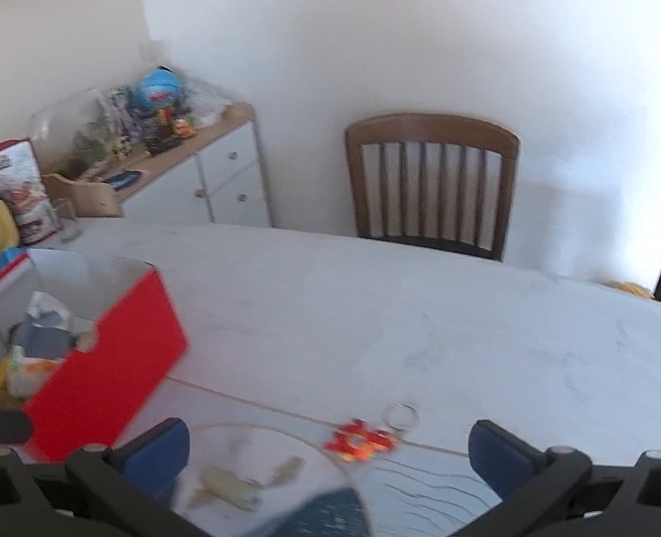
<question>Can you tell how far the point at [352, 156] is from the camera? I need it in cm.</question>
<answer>113.7 cm</answer>
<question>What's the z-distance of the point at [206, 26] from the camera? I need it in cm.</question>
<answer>116.1 cm</answer>
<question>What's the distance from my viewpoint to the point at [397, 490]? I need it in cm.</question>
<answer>30.2 cm</answer>
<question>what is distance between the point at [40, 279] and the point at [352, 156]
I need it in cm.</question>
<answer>82.6 cm</answer>
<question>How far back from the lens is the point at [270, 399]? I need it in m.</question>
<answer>0.394 m</answer>
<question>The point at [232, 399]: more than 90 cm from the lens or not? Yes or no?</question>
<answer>No</answer>
